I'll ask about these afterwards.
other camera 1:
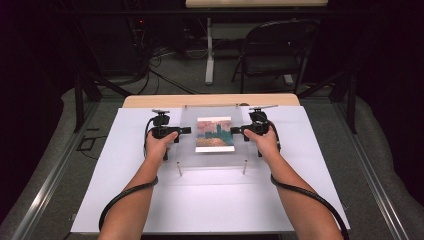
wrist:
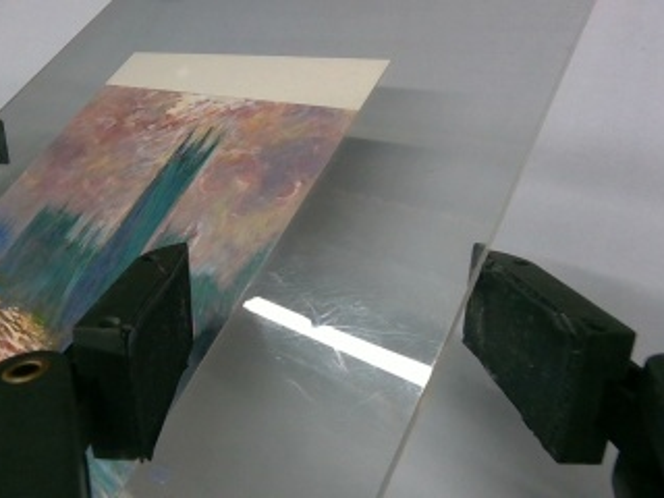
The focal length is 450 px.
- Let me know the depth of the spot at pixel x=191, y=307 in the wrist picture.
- 87 mm
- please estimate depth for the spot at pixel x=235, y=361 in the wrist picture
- 83 mm
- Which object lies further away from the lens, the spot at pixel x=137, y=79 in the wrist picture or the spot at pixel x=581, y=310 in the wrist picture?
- the spot at pixel x=137, y=79 in the wrist picture
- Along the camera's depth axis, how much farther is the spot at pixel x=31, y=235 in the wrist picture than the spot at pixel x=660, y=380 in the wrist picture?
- 84 mm
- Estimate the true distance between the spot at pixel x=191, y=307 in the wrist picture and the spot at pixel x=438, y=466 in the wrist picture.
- 75 mm
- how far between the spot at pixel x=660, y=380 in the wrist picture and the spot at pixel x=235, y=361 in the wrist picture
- 65 mm
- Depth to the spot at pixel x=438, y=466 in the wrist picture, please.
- 116 mm
